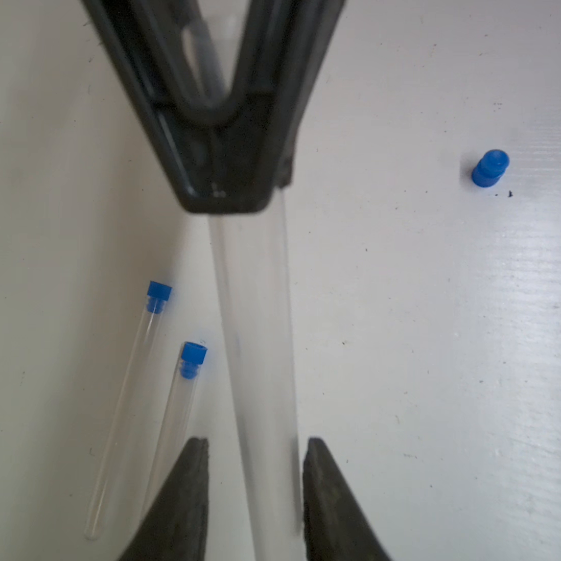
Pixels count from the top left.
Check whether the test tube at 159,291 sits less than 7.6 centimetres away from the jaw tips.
No.
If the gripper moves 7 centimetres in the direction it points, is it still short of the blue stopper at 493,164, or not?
Yes.
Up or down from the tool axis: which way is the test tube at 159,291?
Down.
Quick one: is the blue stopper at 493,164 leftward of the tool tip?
No.
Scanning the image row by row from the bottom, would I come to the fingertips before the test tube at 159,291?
Yes.
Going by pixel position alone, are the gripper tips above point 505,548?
Yes.
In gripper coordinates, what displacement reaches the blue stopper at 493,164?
Right by 14.2 centimetres; up by 4.5 centimetres; forward by 14.5 centimetres.
